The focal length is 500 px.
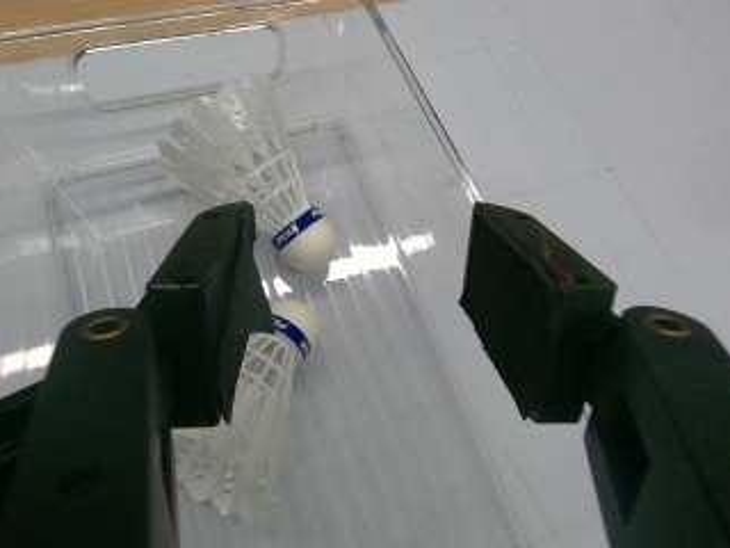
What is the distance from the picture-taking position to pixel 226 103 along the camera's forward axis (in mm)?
187

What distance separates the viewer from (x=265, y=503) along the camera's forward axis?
0.603 feet

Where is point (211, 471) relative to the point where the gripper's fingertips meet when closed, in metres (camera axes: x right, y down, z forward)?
(-0.056, 0.078, 0.073)

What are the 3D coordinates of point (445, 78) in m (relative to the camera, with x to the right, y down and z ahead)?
(0.047, -0.115, 0.295)

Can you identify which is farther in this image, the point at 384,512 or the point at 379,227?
the point at 379,227

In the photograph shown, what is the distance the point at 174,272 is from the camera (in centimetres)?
8.2

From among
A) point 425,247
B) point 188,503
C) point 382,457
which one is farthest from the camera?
point 425,247

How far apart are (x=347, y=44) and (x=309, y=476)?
0.777 ft

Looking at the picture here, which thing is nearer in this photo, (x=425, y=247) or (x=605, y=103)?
(x=425, y=247)

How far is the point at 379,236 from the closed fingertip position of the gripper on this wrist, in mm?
138

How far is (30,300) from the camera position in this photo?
203 mm

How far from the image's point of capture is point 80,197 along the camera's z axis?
0.740 feet

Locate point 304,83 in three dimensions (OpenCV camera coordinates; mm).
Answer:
(-34, -107, 275)

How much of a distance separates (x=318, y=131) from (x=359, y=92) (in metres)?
0.037

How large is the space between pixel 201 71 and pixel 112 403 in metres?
0.251

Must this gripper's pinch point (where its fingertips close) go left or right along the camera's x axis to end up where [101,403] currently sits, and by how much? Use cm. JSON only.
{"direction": "left", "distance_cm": 3.1}

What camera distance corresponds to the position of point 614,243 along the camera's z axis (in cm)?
26.8

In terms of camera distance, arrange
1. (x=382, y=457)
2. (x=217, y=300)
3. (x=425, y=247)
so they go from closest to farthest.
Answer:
(x=217, y=300), (x=382, y=457), (x=425, y=247)

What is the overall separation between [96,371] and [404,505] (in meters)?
0.164

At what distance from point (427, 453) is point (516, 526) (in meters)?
0.045

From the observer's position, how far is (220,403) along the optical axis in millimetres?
85

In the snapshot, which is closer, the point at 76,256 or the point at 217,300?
the point at 217,300

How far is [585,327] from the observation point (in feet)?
0.271

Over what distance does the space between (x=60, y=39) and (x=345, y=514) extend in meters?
0.206

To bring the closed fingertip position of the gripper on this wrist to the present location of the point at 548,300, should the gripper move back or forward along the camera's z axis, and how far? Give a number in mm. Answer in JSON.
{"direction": "back", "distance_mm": 24}

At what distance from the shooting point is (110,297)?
0.210 metres

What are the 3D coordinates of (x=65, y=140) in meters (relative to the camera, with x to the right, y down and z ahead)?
(-0.149, -0.066, 0.236)
